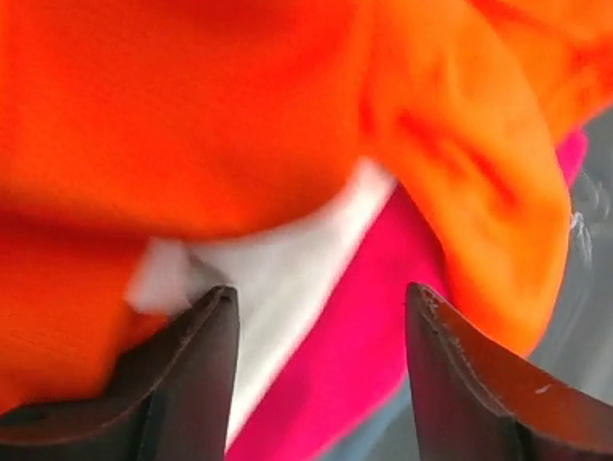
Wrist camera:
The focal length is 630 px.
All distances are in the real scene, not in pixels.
I'd like to know the distance between the point at (282, 344) and the point at (612, 114). No need to be exact. 20 cm
Could you estimate how far the point at (474, 404) is from the camera? No need to be exact. 8 cm
farther from camera: the point at (612, 114) or the point at (266, 303)? the point at (612, 114)
quick q: the point at (536, 44) under 40 cm from the cam? yes
